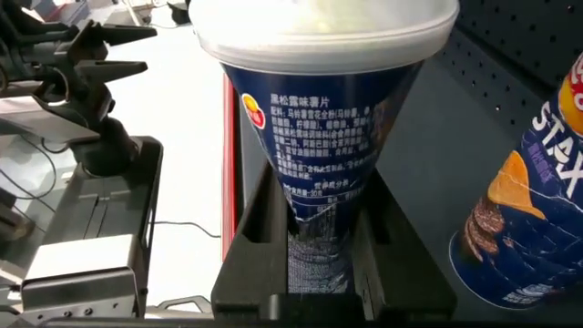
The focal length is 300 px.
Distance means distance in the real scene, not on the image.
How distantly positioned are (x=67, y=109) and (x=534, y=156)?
19.59 inches

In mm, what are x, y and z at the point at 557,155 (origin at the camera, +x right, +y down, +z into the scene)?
(124, -3, 138)

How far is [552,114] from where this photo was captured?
14.1cm

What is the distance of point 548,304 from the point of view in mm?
193

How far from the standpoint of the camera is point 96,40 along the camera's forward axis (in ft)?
1.353

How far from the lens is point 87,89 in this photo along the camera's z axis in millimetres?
393

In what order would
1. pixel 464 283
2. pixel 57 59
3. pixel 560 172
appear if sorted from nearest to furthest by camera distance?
pixel 560 172 < pixel 464 283 < pixel 57 59

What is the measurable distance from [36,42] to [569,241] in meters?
0.528

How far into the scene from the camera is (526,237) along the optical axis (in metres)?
0.159

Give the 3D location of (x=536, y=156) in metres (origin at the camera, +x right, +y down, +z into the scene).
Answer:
(0.124, -0.003, 0.149)

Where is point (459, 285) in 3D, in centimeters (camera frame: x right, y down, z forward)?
(12.2, 8.9, 21.3)

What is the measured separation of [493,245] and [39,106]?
521 millimetres

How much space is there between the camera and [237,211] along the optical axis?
0.294 metres

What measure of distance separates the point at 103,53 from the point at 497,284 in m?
0.522

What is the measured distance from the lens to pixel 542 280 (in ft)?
0.541

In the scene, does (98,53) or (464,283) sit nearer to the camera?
(464,283)

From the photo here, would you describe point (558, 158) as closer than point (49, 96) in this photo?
Yes

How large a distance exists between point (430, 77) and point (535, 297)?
262 millimetres

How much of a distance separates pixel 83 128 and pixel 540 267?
519 mm

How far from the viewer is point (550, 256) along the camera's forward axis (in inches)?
5.96

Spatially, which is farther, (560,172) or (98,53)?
(98,53)

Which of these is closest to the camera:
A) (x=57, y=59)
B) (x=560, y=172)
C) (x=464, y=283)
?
(x=560, y=172)

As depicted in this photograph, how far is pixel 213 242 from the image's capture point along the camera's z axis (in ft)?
3.677
